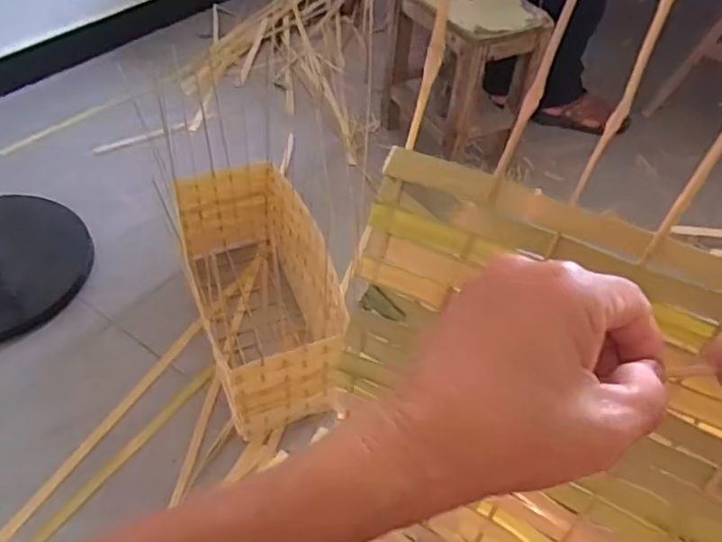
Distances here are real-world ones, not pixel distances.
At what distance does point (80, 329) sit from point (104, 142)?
62.5cm

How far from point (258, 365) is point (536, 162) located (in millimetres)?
972

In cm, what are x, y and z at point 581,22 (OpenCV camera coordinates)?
(53.5, -60.2, 151.3)

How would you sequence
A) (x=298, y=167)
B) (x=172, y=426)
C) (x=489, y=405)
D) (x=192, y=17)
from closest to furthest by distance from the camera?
(x=489, y=405), (x=172, y=426), (x=298, y=167), (x=192, y=17)

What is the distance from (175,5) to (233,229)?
94.9 centimetres

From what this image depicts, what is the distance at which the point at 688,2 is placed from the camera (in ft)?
6.25

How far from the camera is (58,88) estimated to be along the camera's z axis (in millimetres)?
1498

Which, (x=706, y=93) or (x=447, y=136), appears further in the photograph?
(x=706, y=93)

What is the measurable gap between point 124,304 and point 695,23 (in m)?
1.86

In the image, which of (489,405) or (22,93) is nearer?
(489,405)

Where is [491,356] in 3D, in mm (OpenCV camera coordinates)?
(45, 30, 214)

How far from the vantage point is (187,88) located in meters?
1.77

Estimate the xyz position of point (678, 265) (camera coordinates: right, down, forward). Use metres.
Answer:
(0.143, -0.003, 0.280)

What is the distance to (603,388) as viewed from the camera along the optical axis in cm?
23.0

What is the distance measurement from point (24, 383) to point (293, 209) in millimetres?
555

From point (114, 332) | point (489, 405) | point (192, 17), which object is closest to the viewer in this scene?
point (489, 405)

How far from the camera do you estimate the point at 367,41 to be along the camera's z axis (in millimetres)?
1962

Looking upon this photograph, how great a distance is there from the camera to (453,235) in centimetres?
32.4

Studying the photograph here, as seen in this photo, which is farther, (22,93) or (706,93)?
(706,93)

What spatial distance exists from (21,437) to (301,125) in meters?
0.94

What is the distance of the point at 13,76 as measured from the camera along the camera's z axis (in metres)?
1.37

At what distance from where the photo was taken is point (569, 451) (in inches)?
8.44

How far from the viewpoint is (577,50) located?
5.086 ft
